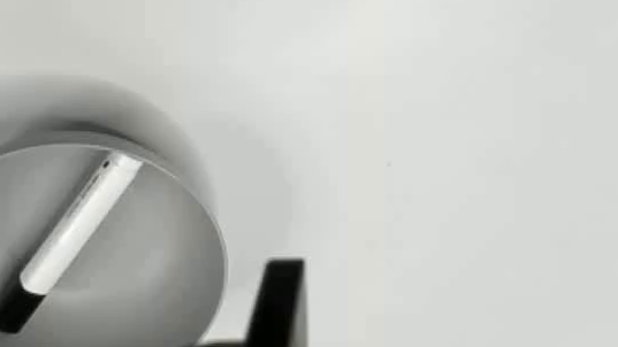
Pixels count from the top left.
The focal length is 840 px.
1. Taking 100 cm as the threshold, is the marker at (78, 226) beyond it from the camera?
no
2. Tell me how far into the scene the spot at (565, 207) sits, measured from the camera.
61.9 cm
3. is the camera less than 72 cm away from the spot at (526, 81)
yes
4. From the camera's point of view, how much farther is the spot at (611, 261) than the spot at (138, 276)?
10.1 cm
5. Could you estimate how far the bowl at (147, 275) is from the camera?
55.0 cm
